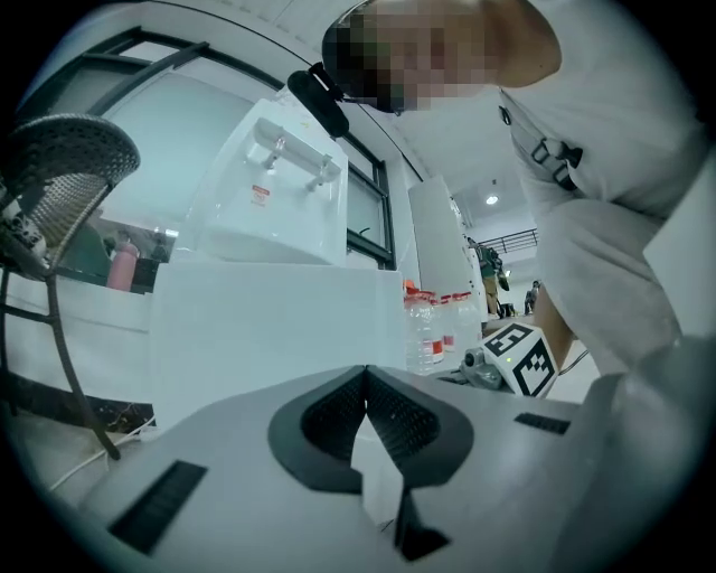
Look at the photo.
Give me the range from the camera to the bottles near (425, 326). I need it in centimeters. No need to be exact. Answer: roughly 73 cm
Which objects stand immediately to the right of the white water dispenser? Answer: Large clear bottles with red caps
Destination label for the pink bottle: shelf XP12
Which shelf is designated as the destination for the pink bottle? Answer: The designated destination is shelf XP12.
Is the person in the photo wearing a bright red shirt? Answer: No, the person is not wearing a bright red shirt.
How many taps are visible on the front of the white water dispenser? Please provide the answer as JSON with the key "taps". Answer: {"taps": 2}
